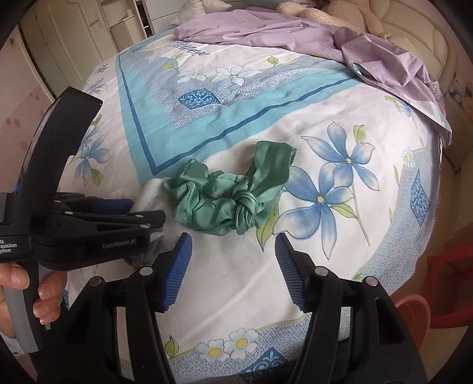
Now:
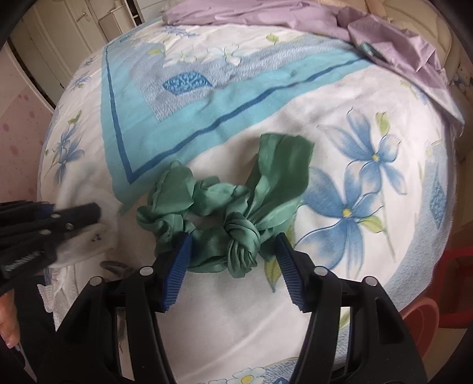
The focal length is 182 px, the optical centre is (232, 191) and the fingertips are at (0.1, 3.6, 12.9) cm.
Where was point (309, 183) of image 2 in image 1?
[290, 176]
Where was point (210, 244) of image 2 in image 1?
[223, 210]
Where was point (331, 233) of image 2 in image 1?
[306, 212]
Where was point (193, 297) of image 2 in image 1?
[201, 256]
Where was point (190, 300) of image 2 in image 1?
[198, 259]
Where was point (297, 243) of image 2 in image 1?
[280, 216]
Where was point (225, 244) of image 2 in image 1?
[234, 210]
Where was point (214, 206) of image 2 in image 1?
[223, 188]
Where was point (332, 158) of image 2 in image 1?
[310, 160]
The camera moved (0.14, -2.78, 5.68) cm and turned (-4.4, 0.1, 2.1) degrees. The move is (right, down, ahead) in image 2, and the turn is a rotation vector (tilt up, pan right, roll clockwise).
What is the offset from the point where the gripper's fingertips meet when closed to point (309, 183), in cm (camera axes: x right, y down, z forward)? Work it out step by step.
Match in image 1: (290, 176)
Lens distortion: small
Without the rotation = (290, 176) rotated by (4.4, -0.1, -2.1) degrees = (289, 160)
Shift in y = 160 − 183 = -23 px
Pixels from centre = 160 − 191 = -31 px
Depth = (focal length × move down − pixels from centre × move ahead) ÷ shift = (182 × (-2.78) − (-31) × 5.68) ÷ (-23) = (-505.96 − (-176.08)) ÷ (-23) = -329.88 ÷ (-23) = 14.3 cm
Right of the camera ≈ 6.5 cm
Down from the camera ≈ -0.6 cm
Offset = (right, down, depth) − fingertips = (6.5, -0.6, 14.3) − (0.1, 3.6, 12.9) = (6.4, -4.2, 1.4) cm
Between the fingers? no
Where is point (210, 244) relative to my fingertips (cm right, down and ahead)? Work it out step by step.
Match in image 1: (223, 210)
Lens distortion: small
Without the rotation = (223, 210) rotated by (4.4, -0.1, -2.1) degrees = (223, 196)
Shift in y = 196 − 244 = -48 px
Pixels from centre = 196 − 191 = 5 px
Depth = (focal length × move down − pixels from centre × move ahead) ÷ shift = (182 × (-2.78) − 5 × 5.68) ÷ (-48) = (-505.96 − 28.4) ÷ (-48) = -534.36 ÷ (-48) = 11.1 cm
Right of the camera ≈ -1.4 cm
Down from the camera ≈ 3.4 cm
Offset = (right, down, depth) − fingertips = (-1.4, 3.4, 11.1) − (0.1, 3.6, 12.9) = (-1.5, -0.2, -1.8) cm
Between the fingers? yes
